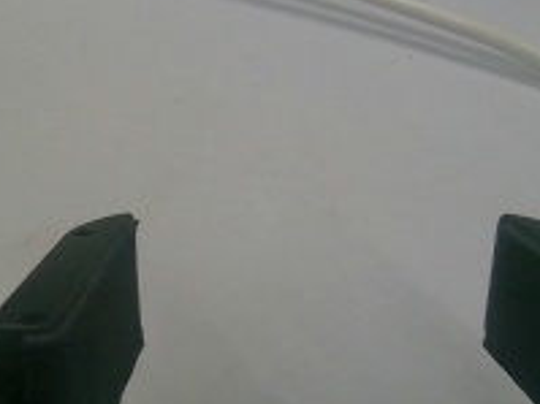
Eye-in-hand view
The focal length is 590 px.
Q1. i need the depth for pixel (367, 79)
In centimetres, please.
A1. Roughly 23.9 cm.

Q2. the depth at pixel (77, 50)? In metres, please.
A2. Somewhere near 0.246 m.

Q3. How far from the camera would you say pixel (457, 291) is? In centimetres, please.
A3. The camera is 16.6 cm from pixel (457, 291).

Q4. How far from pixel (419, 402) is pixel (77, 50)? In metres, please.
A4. Roughly 0.193 m in a straight line.

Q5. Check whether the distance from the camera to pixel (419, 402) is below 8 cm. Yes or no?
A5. no

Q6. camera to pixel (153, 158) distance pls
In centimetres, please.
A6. About 20.0 cm.

